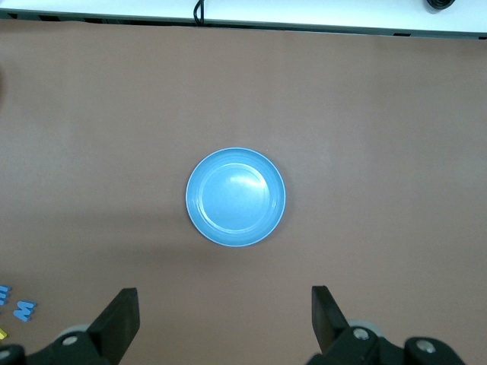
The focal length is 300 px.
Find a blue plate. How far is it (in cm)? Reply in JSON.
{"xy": [237, 196], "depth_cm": 60.2}
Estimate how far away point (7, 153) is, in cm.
60.2
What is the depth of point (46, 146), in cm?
60.3
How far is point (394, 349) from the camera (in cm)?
10.3
